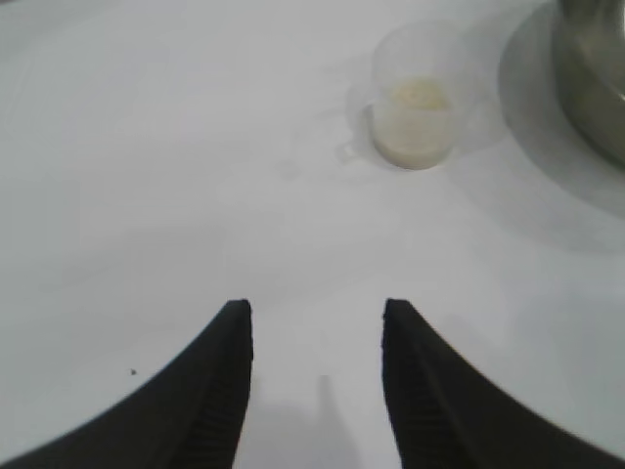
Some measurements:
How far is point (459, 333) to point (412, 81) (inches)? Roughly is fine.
approx 7 in
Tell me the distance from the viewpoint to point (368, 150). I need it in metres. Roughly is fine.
Its depth is about 0.35 m.
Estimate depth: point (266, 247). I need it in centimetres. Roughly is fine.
Point (266, 247) sits about 32 cm away.
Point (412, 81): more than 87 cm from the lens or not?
no
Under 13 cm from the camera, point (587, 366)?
no
